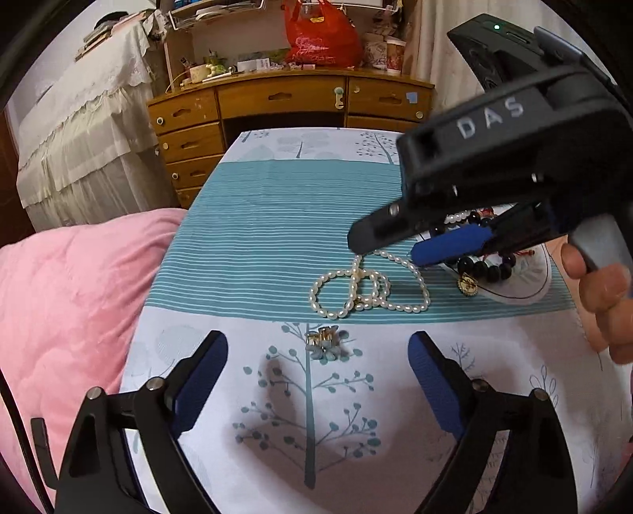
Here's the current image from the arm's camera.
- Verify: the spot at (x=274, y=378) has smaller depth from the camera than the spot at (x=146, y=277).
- Yes.
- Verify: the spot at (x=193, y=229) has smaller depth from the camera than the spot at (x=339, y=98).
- Yes.
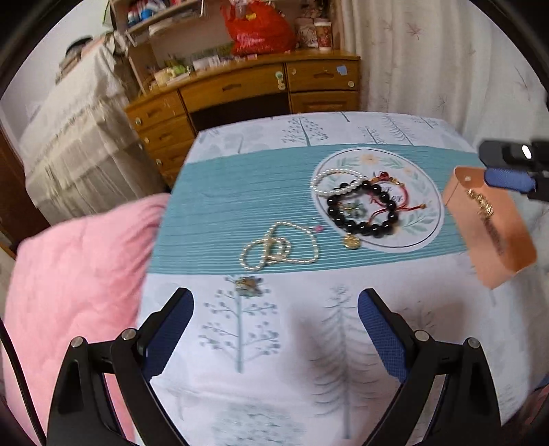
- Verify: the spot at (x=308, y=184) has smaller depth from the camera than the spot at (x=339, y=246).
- No.
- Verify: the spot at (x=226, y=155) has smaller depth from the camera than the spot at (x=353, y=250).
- No.
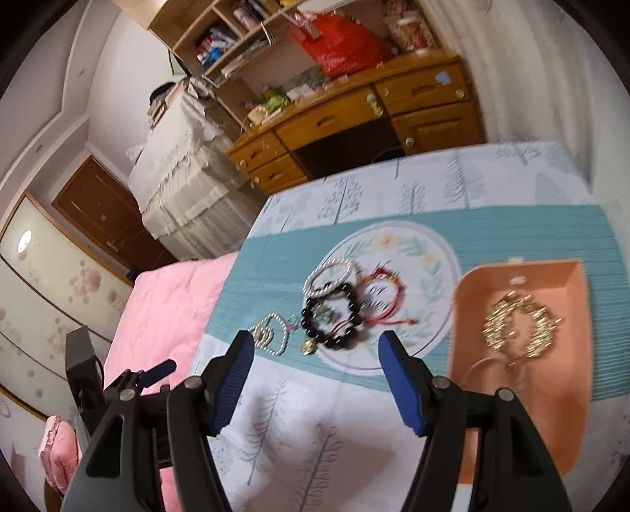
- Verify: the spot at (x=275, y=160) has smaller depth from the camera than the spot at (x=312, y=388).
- No.
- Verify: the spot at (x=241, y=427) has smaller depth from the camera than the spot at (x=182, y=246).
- Yes.
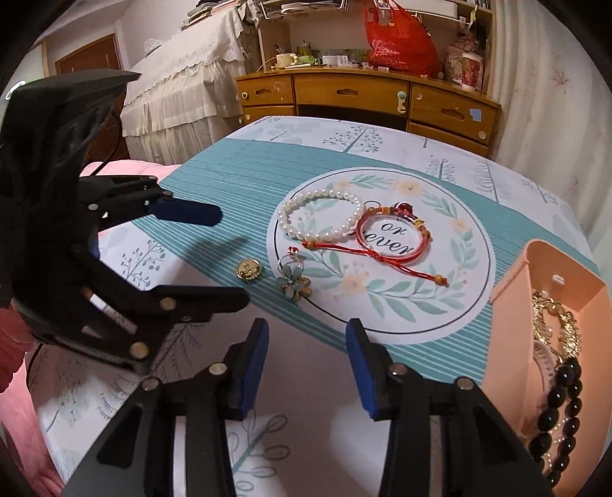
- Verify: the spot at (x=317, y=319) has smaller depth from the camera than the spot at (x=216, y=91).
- Yes.
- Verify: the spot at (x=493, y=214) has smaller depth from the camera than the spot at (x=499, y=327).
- No.
